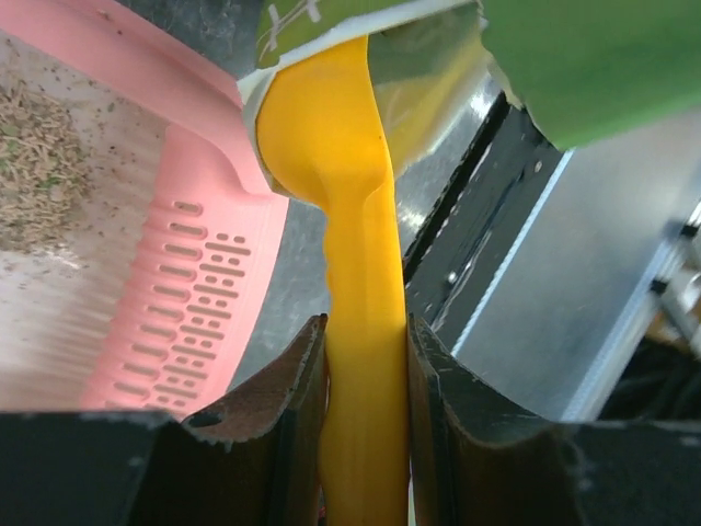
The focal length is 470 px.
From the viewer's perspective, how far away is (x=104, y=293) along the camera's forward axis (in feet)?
1.07

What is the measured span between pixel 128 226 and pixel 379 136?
233 mm

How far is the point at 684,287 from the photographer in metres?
0.84

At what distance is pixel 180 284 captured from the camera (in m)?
0.27

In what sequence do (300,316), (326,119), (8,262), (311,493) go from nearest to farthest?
(311,493), (326,119), (8,262), (300,316)

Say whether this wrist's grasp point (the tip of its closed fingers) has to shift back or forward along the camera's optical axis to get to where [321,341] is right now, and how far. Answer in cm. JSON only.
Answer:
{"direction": "back", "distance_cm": 3.1}

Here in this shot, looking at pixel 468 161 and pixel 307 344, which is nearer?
pixel 307 344

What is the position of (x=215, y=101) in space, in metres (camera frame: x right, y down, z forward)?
(-0.066, -0.079, 0.235)

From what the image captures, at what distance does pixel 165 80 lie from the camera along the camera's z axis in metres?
0.21

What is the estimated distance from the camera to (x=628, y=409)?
954 mm

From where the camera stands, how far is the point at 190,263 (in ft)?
0.87

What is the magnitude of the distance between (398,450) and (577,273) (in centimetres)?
61.9

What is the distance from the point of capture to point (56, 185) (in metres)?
0.29

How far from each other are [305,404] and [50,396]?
12.65 inches

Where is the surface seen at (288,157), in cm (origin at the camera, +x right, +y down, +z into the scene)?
(-2.0, -3.5, 15.9)

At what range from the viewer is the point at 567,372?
2.373ft

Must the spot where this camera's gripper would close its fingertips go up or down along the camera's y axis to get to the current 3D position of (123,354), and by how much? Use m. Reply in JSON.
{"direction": "down", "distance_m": 0.032}

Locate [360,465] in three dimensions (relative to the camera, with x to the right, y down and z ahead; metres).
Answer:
(0.003, 0.048, 0.113)

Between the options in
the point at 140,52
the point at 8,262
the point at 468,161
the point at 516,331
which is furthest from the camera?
the point at 516,331

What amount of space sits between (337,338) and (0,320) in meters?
0.28

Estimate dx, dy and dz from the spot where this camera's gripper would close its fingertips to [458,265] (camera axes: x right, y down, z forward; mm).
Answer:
(113, -16, 363)

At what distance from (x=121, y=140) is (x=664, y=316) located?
36.93 inches

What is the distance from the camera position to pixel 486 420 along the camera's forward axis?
6.9 cm

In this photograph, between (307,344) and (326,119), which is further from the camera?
(326,119)

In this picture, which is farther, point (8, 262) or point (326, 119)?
point (8, 262)

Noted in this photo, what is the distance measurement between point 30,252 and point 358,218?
251 millimetres

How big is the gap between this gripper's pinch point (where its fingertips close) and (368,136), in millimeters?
59
